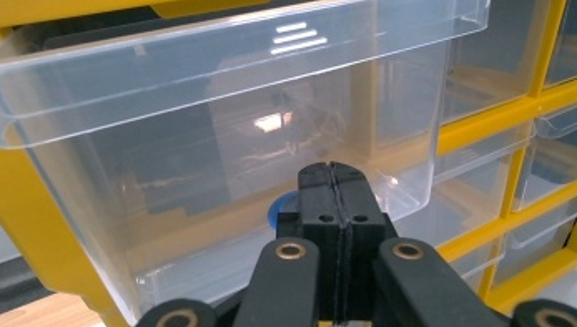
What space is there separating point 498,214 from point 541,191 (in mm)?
46

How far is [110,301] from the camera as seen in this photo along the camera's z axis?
121 millimetres

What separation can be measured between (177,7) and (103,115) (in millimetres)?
59

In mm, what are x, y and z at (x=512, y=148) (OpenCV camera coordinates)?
(135, -9, 215)

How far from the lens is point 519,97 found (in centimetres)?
21.4

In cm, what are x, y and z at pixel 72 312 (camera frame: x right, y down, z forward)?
(-24.4, 16.9, 40.3)

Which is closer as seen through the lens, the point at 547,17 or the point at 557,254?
the point at 547,17

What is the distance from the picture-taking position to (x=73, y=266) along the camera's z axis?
12.3 centimetres

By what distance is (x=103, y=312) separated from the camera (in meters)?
0.12

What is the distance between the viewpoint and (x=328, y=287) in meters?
0.09

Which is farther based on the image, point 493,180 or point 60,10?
point 493,180

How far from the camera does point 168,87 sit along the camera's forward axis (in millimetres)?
69

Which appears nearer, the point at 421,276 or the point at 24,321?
the point at 421,276

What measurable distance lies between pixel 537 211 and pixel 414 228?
4.75 inches

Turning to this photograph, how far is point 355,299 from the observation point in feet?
0.28

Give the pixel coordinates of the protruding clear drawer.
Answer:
(213, 98)

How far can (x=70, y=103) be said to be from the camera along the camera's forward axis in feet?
0.21

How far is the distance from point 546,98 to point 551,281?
0.689 feet
